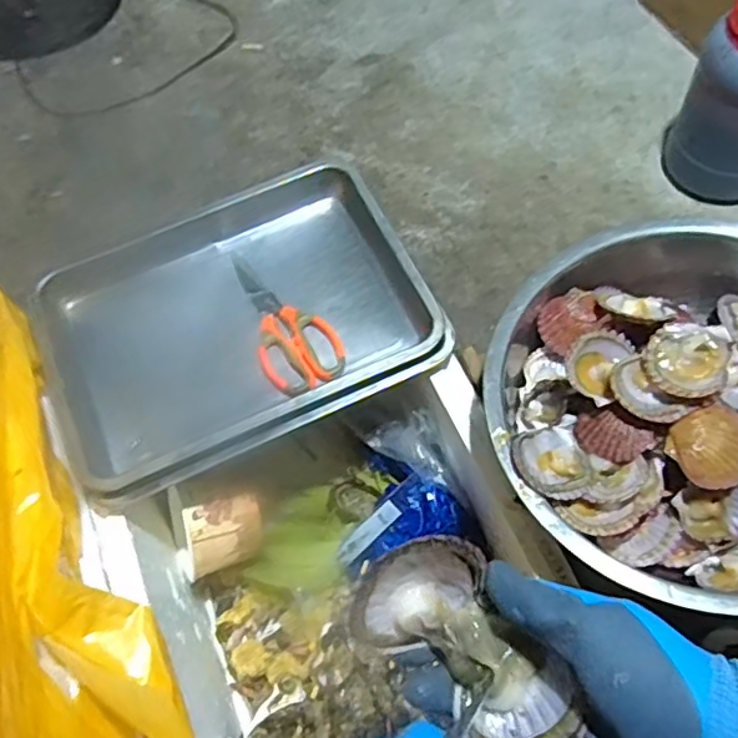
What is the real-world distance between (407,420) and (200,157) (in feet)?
2.541

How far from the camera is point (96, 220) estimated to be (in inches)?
50.80

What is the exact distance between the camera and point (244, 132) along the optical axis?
1.349 meters

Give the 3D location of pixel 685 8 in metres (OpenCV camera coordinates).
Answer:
(0.574, -0.642, 1.318)

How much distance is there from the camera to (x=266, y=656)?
788mm

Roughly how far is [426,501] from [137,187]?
2.820 ft

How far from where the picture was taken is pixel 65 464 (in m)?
0.695

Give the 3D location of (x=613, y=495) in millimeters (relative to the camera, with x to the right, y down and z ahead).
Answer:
(204, 107, 566)

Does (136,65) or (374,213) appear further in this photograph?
(136,65)

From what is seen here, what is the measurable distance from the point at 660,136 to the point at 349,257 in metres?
0.699

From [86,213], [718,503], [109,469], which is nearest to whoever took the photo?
[718,503]

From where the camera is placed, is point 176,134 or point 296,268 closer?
point 296,268

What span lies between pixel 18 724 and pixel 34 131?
1.209 m

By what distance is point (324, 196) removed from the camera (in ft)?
2.810

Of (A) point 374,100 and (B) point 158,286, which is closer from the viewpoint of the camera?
(B) point 158,286

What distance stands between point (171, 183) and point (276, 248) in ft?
1.860

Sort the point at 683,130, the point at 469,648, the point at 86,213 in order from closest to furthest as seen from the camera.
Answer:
the point at 469,648 < the point at 683,130 < the point at 86,213

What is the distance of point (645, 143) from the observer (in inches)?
48.38

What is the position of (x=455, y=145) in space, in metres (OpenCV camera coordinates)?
(0.156, -0.385, 1.281)

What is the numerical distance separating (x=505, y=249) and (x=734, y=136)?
1.226 feet

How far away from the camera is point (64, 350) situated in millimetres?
767

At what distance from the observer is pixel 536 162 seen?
123.4 cm

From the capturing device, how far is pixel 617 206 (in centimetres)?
118.9
